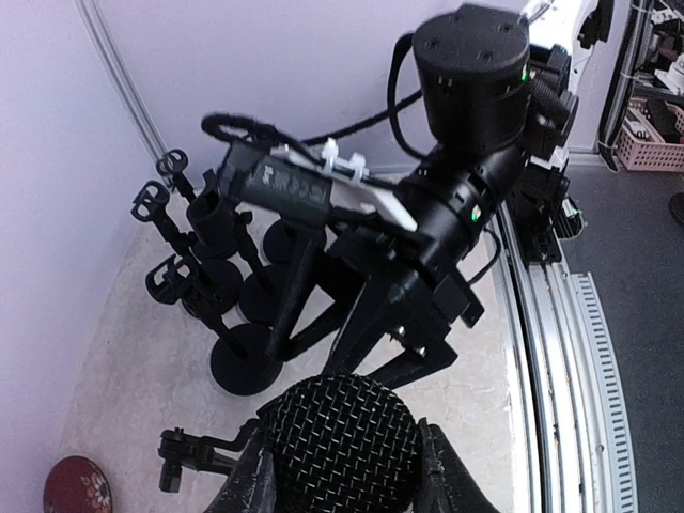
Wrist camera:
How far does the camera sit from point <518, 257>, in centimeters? About 57.1 cm from the camera.
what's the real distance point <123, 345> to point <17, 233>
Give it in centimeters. Roughly 26.6 cm in a straight line.
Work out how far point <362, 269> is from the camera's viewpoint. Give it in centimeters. Looks like 18.8 cm.
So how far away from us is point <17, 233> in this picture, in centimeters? The camera is 43.0 cm from point <17, 233>.
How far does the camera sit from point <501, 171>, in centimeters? Somewhere near 20.2 cm.
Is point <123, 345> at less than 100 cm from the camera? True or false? true
